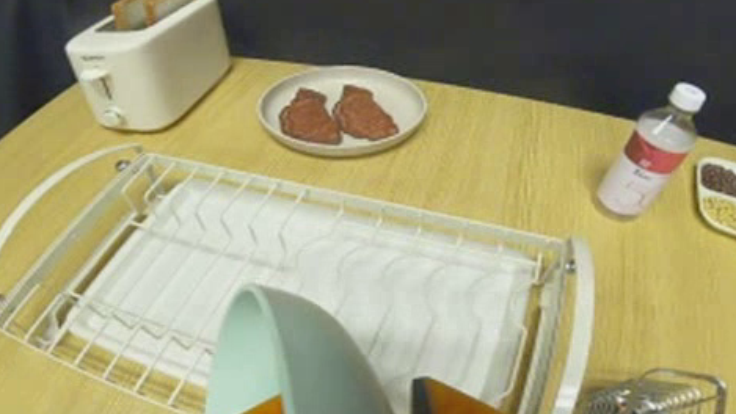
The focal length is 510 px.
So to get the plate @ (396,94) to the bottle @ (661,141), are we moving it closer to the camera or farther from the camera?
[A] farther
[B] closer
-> B
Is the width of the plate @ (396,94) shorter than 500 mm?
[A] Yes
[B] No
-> A
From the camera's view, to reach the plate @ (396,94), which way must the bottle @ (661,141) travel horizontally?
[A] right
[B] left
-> B
